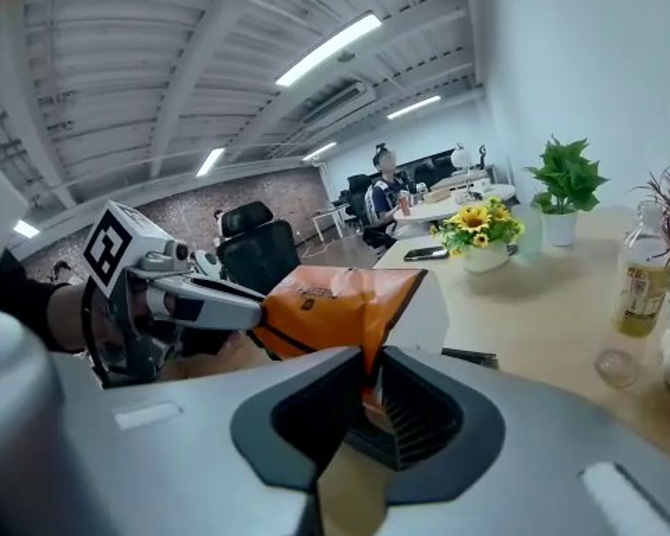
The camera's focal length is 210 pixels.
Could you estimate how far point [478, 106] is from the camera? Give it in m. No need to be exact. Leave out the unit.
3.1
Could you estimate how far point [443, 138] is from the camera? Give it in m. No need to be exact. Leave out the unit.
3.8
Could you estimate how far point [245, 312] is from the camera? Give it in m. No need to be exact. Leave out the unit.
0.2
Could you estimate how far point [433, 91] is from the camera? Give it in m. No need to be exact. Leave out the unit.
3.4
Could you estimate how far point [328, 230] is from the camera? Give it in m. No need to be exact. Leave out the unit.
5.7
